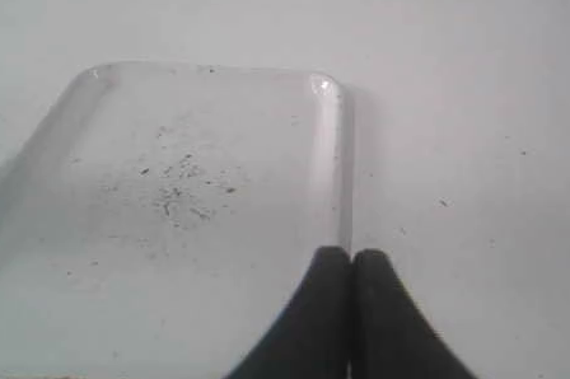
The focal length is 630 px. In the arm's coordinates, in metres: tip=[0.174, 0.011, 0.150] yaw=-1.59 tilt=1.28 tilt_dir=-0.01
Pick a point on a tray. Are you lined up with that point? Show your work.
Tray: at (22, 271)
Where the gripper would land if lowered vertically: below the picture
Error right in the picture: about -0.165 m
Error up in the picture: about 0.135 m
Picture right, in the arm's axes = (cos(yaw), sin(yaw)) = (cos(-1.59), sin(-1.59)) = (-0.019, -1.000)
Picture up, in the arm's axes = (-sin(yaw), cos(yaw)) = (1.000, -0.019)
Move = error right * picture right + error up * picture up = -0.165 * (-0.019, -1.000) + 0.135 * (1.000, -0.019) = (0.138, 0.162) m
Target = tip + move = (0.174, 0.011) + (0.138, 0.162) = (0.312, 0.173) m
Distance to move = sqrt(0.138^2 + 0.162^2) = 0.213 m
Lined up (within 0.02 m)? 0.213 >= 0.02, so no
